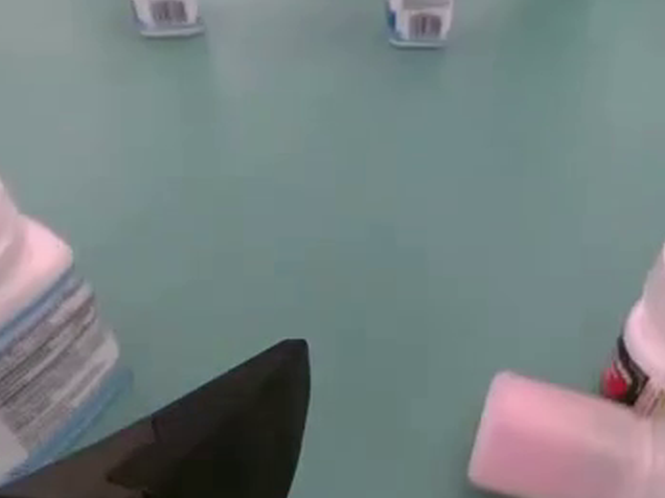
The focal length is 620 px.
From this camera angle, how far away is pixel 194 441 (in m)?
0.071

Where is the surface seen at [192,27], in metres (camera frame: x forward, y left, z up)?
(0.379, 0.080, 0.129)

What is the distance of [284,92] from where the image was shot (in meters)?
0.339

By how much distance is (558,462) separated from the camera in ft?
0.519

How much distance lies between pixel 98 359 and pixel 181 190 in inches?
4.22

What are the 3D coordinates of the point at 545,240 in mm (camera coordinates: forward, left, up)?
(254, -91, 4)

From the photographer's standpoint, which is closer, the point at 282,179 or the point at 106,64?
the point at 282,179

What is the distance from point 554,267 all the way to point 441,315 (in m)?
0.054

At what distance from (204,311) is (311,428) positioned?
0.064 meters

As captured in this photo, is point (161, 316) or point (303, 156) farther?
point (303, 156)

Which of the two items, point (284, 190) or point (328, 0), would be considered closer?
point (284, 190)

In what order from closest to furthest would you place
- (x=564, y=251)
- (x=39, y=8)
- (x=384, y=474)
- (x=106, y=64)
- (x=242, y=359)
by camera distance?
(x=384, y=474)
(x=242, y=359)
(x=564, y=251)
(x=106, y=64)
(x=39, y=8)

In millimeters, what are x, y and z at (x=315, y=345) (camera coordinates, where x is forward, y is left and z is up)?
(223, 5, -34)

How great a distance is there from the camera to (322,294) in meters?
0.239

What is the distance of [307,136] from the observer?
0.311 meters

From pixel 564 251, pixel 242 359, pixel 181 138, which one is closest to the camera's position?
pixel 242 359

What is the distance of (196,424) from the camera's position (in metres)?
0.075

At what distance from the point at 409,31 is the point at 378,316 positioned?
7.99 inches

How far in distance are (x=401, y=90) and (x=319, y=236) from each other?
0.391 ft

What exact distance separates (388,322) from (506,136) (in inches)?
5.27

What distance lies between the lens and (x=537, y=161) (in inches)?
11.46

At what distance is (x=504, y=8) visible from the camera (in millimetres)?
407

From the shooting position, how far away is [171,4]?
36.8 centimetres
